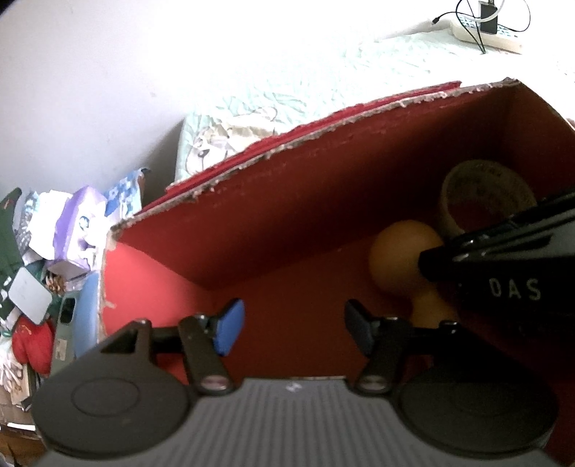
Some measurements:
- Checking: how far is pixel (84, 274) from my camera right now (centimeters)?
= 34.8
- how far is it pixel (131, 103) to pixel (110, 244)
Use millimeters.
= 376
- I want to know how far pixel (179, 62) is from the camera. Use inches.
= 14.8
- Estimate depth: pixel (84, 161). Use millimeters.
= 398
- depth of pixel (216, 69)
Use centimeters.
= 41.5
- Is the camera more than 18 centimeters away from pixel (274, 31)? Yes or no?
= Yes.
